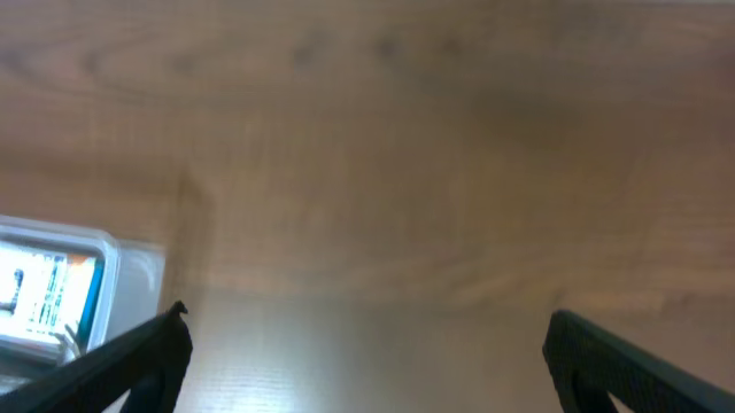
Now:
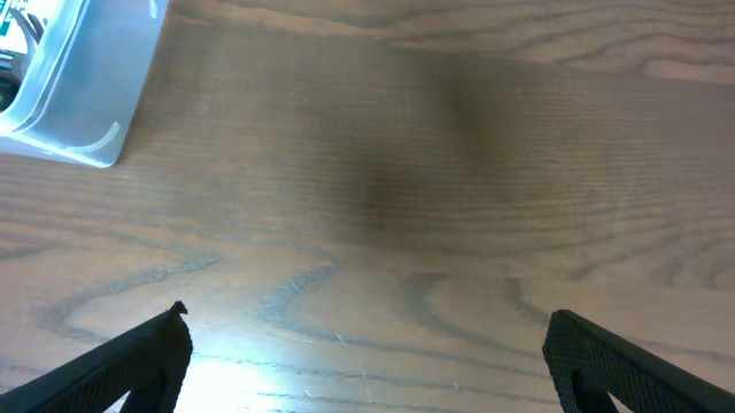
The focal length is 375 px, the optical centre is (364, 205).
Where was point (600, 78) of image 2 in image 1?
[517, 315]
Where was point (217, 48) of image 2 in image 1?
[200, 313]
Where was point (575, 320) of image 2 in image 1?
on the gripper
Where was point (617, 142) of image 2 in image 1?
[530, 377]
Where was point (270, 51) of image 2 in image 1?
[240, 312]
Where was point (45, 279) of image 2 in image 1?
out of view
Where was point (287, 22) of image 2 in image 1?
[252, 285]
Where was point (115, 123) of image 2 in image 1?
hidden
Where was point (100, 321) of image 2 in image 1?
out of view
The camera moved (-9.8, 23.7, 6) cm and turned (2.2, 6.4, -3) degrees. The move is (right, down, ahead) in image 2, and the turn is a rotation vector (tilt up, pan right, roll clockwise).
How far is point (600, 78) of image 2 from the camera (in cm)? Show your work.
Same point in image 1: (517, 315)
Lens distortion: small
With the camera's turn undone = (517, 315) rotated by (-2.2, -6.4, 3) degrees = (466, 333)
Shift in y = 333 - 78 = 255 px
Pixels from centre = 333 - 205 = 128 px
Depth = (focal length * move down - pixels from centre * move ahead) / shift = (375 * 23.7 - 128 * 6) / 255 = (8887.5 - 768) / 255 = 8119.5 / 255 = 31.8 cm
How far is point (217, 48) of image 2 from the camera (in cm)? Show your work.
Same point in image 1: (200, 313)
Lens distortion: small
With the camera's turn undone = (200, 313) rotated by (-2.2, -6.4, 3) degrees = (139, 325)
Shift in y = 325 - 48 = 277 px
Pixels from centre = 325 - 205 = 120 px
Depth = (focal length * move down - pixels from centre * move ahead) / shift = (375 * 23.7 - 120 * 6) / 277 = (8887.5 - 720) / 277 = 8167.5 / 277 = 29.5 cm
